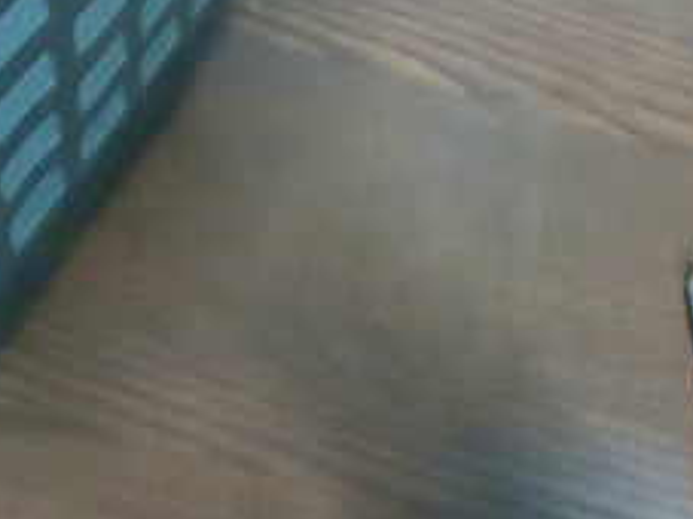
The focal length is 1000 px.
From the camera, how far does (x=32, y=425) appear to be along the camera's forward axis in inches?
12.26

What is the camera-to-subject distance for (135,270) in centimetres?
34.6

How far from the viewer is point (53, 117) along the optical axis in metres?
0.284

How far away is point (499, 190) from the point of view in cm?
37.5

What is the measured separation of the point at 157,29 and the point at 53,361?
0.359 feet

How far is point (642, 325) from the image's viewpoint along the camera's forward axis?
344mm

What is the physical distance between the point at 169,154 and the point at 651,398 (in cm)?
19.3

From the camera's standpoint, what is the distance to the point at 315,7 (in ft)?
1.393

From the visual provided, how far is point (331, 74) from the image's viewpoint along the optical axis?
1.323ft

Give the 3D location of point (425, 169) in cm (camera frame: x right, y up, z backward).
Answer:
(3.1, 3.4, -37.9)

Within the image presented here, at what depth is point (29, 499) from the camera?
29.9 centimetres

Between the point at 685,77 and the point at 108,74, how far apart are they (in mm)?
243

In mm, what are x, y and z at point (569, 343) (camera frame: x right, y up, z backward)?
(78, -29, -338)

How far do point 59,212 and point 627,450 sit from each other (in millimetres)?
195

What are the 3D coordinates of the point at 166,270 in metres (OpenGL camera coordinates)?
(-0.059, -0.004, -0.346)

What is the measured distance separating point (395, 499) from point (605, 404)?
80 millimetres

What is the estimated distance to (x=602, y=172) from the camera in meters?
0.383
